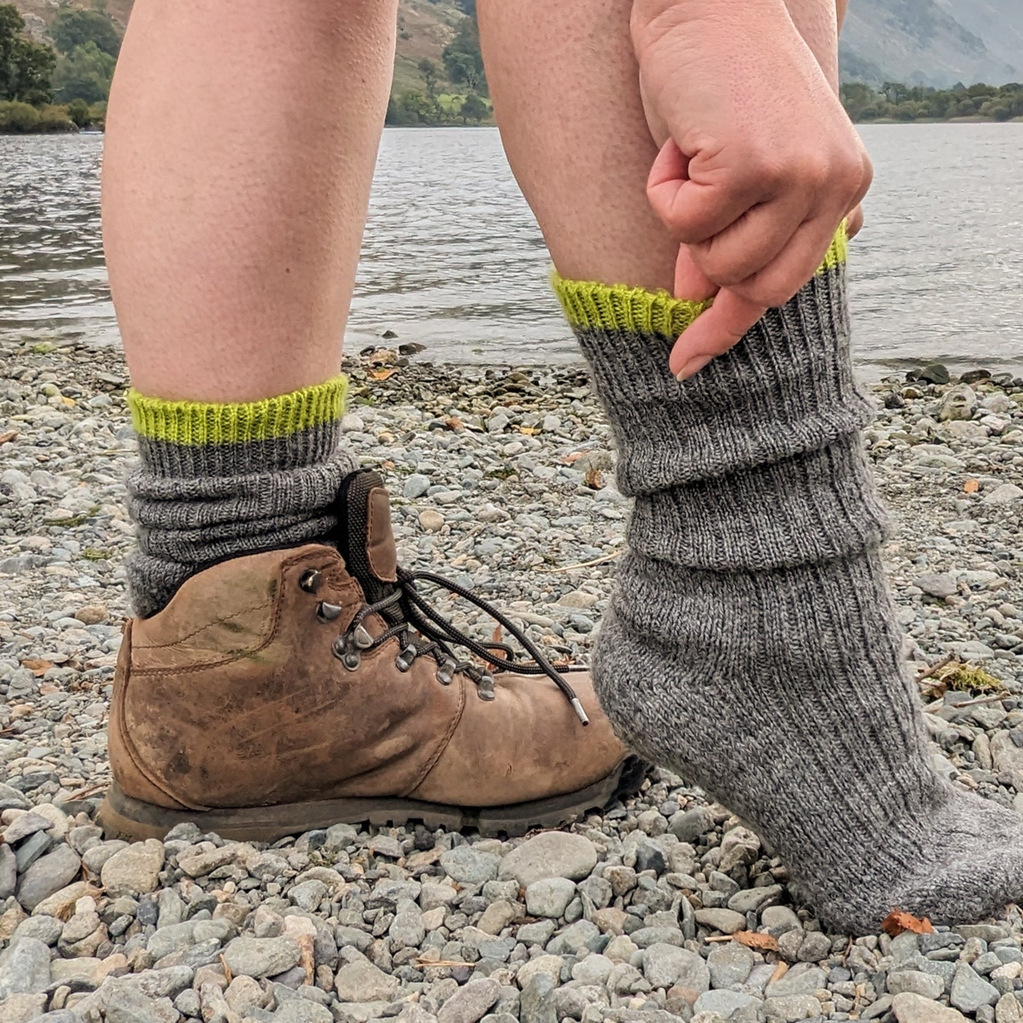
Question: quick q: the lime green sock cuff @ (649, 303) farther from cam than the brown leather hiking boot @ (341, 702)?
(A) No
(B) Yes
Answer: A

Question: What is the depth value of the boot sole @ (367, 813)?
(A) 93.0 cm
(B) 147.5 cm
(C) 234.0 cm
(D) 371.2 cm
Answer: A

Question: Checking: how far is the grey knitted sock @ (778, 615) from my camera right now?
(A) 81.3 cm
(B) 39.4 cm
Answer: A

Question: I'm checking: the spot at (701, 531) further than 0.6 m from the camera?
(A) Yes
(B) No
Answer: A

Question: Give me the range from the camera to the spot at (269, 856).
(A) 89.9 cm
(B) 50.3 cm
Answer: A

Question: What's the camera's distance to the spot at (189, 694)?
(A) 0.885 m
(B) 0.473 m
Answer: A

